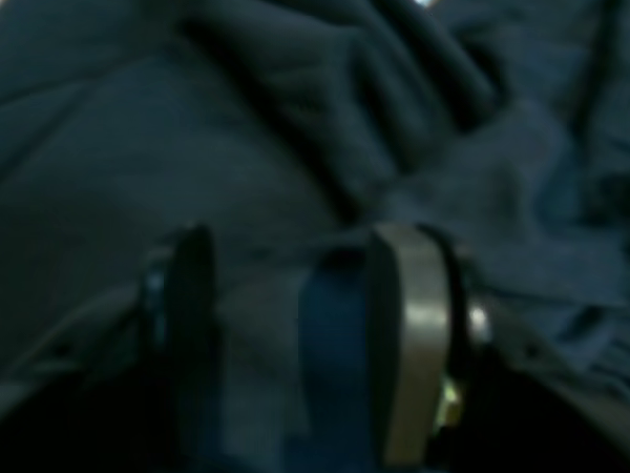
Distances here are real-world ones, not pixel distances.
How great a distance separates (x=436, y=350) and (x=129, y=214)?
98 mm

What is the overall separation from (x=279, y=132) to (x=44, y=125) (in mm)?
65

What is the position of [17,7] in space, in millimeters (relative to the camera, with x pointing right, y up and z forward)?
(-90, 69, 180)

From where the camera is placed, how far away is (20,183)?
6.08 inches

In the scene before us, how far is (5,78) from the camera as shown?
16.7 cm

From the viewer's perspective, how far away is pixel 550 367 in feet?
0.256

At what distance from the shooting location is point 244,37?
16.9 cm

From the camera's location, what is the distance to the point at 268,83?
0.167m

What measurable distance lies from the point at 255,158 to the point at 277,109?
0.049 feet

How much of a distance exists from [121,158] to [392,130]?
0.076 m

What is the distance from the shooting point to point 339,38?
0.555 ft

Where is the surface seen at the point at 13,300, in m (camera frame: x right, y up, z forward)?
(-0.077, -0.016, 0.143)

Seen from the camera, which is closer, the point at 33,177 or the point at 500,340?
the point at 500,340

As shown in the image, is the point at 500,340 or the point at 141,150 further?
the point at 141,150

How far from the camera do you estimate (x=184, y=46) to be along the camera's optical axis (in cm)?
17.3

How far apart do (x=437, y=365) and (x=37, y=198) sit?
118 mm

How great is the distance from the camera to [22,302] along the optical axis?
0.470ft

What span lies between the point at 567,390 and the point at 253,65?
128mm

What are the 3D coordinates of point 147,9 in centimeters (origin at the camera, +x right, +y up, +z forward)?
(-4.9, 6.6, 17.5)

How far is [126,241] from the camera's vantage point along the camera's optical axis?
0.494ft
